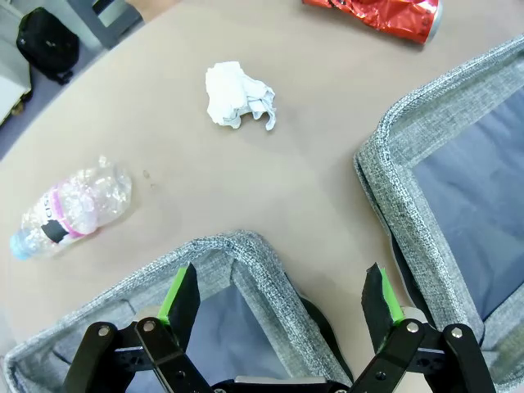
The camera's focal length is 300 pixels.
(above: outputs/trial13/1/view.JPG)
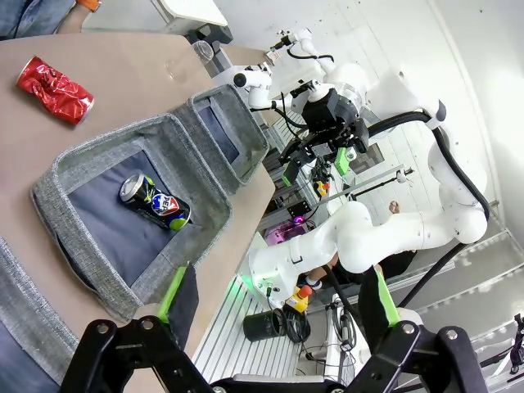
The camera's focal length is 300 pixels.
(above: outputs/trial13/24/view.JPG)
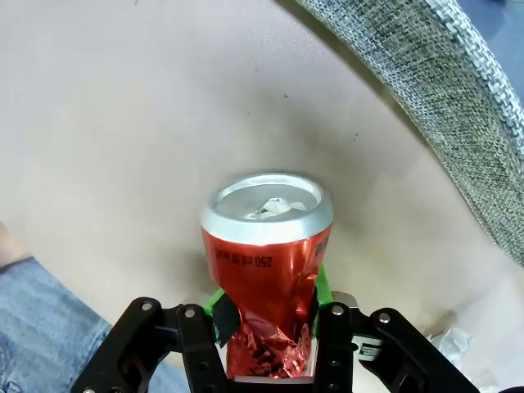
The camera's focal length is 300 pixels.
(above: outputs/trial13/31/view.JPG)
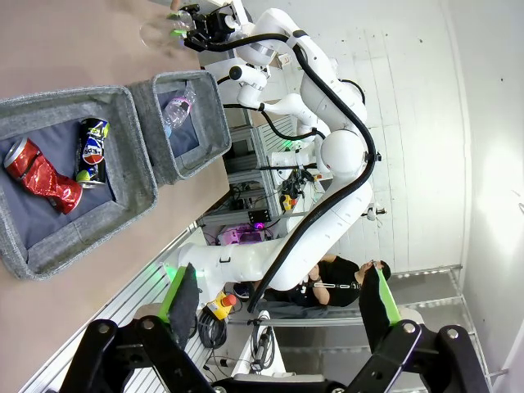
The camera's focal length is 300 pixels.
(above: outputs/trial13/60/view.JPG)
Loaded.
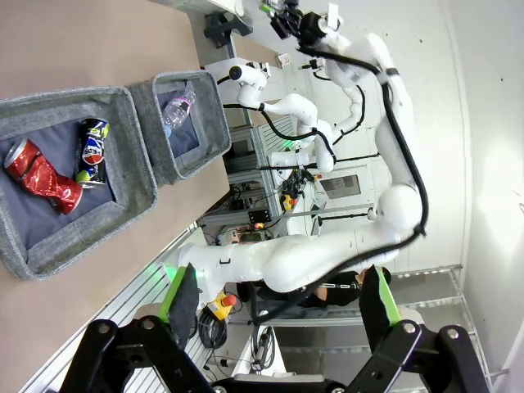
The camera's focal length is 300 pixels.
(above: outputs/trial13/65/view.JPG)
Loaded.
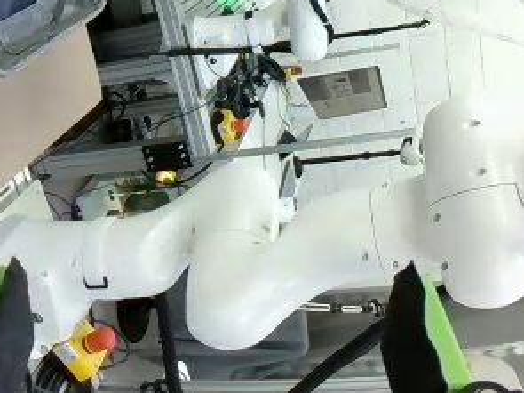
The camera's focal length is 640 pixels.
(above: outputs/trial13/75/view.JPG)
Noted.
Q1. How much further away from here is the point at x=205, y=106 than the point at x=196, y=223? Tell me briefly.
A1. Around 113.6 cm, I think.

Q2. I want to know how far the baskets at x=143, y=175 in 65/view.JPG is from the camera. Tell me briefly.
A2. Maybe 50.0 cm.

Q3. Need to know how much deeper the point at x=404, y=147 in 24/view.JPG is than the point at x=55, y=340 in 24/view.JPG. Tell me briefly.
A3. 289.7 cm behind.

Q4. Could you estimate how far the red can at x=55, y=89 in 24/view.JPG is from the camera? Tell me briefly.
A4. About 32.3 cm from the camera.

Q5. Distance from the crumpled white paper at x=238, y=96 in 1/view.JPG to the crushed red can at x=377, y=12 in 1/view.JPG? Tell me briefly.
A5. Best guess: 14.8 cm.

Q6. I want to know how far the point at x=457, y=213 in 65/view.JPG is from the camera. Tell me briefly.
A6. Approximately 338.4 cm.

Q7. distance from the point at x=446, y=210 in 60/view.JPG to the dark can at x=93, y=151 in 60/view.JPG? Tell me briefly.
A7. Somewhere around 400.5 cm.

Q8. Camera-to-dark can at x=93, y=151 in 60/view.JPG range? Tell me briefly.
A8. Looks like 40.7 cm.

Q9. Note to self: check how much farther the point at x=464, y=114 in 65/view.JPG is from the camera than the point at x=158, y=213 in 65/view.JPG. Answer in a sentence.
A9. The point at x=464, y=114 in 65/view.JPG is farther by 234.6 cm.

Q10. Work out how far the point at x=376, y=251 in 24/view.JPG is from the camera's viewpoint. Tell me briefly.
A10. Close to 72.7 cm.

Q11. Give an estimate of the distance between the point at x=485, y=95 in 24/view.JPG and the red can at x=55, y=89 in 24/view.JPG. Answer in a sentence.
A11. They're about 375.9 cm apart.

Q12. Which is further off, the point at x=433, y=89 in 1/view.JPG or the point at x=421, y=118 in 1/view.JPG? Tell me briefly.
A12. Looks like the point at x=421, y=118 in 1/view.JPG.

